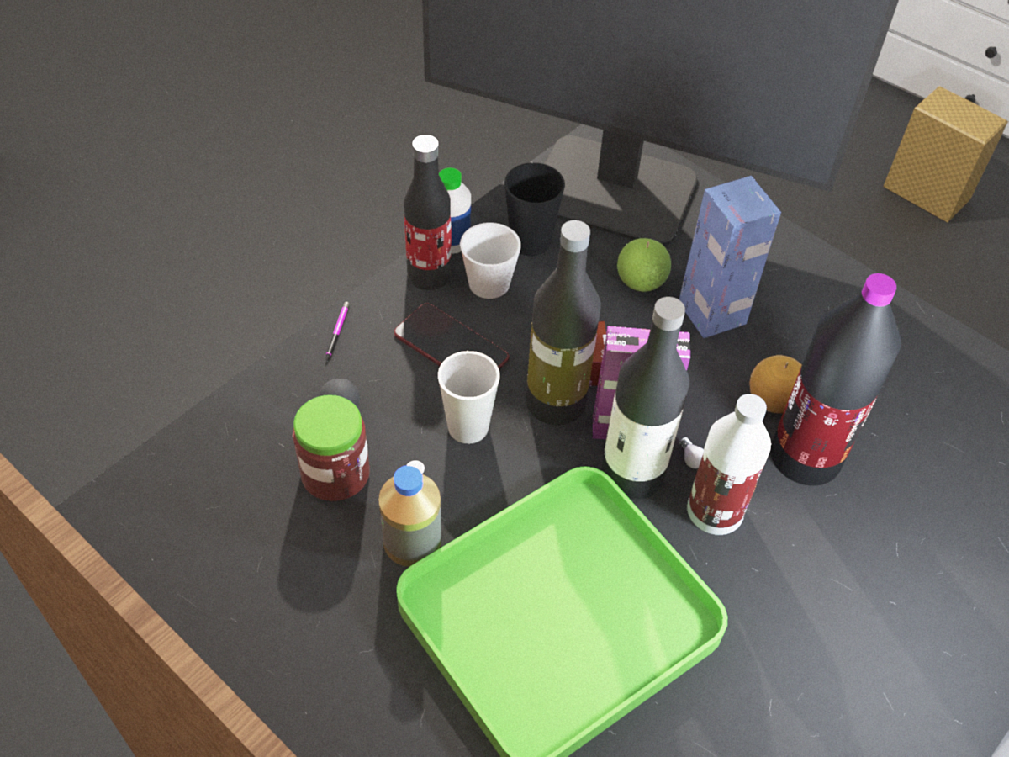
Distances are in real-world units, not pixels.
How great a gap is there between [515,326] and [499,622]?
425 mm

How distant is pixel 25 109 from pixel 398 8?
1.017 metres

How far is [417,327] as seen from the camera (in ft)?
4.876

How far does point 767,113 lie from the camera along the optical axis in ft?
4.803

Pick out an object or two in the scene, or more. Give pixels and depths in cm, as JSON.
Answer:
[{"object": "cup", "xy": [533, 216], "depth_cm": 150.8}, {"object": "bottle", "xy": [409, 516], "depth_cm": 120.7}]

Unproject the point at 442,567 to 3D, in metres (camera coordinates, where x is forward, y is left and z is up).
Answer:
(1.281, 0.070, -0.213)

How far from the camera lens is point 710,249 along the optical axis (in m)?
1.407

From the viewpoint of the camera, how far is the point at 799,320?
1.527m

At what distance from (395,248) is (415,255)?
112.6cm

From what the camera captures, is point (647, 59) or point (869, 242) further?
point (869, 242)

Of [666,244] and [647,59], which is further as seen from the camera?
[666,244]

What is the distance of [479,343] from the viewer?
147.3 cm

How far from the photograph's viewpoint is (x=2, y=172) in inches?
106.67

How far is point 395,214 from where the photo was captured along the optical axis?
2.665 metres

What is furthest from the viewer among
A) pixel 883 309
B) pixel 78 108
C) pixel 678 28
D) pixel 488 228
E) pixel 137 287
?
pixel 78 108

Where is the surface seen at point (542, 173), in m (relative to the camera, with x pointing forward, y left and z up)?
(1.543, -0.052, 0.278)

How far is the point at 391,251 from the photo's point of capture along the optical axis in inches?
102.13

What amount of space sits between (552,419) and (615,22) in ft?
1.675
